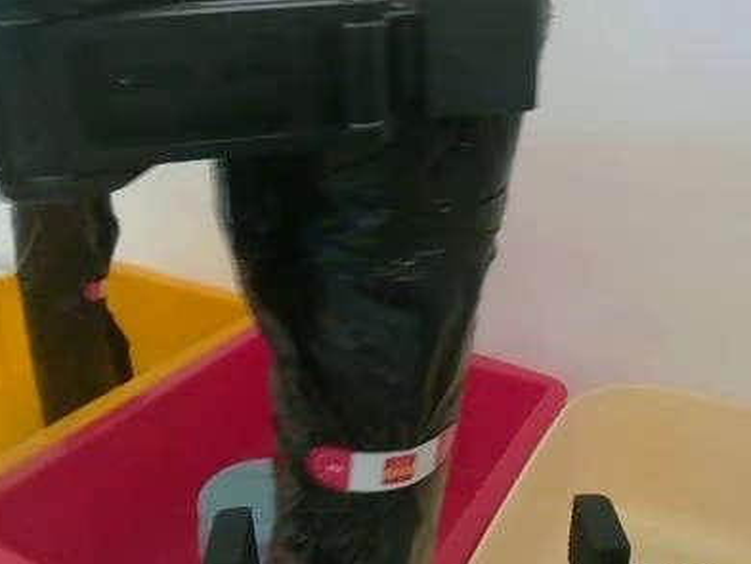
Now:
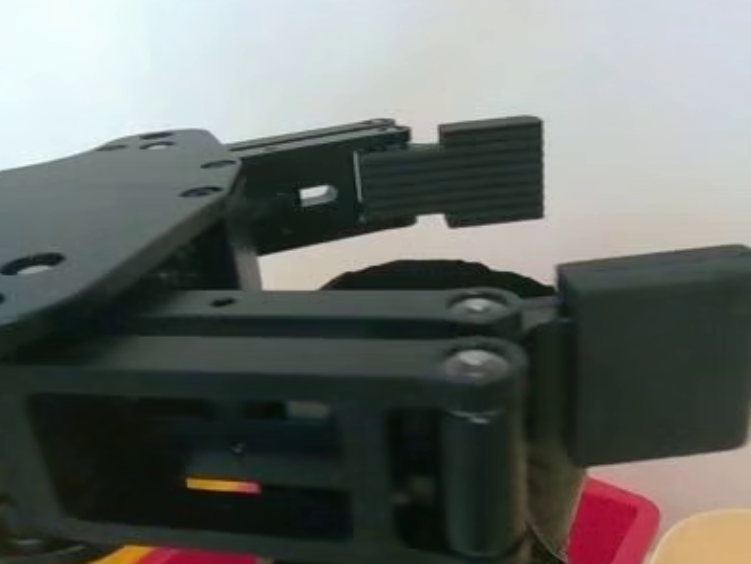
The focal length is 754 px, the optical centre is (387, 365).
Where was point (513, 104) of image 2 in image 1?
hidden
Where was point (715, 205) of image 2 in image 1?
[621, 113]
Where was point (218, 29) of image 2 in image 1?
out of view
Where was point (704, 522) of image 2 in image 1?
[603, 395]
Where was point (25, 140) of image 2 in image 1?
out of view
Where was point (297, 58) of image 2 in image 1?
out of view
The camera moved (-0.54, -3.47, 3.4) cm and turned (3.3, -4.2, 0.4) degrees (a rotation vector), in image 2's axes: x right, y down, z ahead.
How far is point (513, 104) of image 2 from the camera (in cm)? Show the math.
Same point in image 1: hidden, so can't triangulate
Depth ≈ 38.8 cm
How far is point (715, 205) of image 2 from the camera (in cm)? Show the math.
Same point in image 1: (621, 113)
Lens distortion: small
Corrected for the turn = (621, 113) rotated by (-3.3, 4.2, -0.4) degrees = (677, 153)
Parallax in y = 153 - 205 = -52 px
Pixels from centre = 153 - 365 = -212 px
Depth = (focal length × move down - pixels from centre × move ahead) / parallax = (754 × (-3.47) - (-212) × 3.4) / (-52) = (-2616.38 - (-720.8)) / (-52) = -1895.58 / (-52) = 36.5 cm
